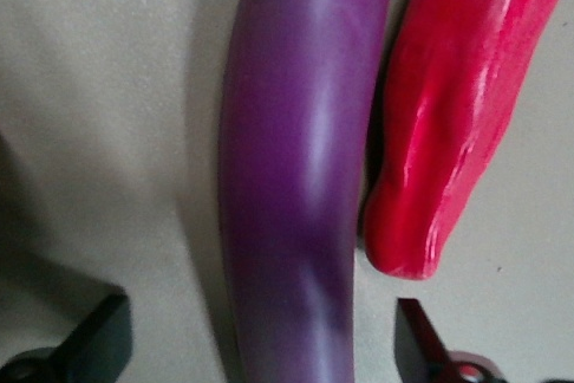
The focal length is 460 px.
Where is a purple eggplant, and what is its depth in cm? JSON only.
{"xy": [311, 14], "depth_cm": 10.6}
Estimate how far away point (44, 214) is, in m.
0.12
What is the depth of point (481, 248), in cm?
19.8
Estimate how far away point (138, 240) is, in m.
0.14
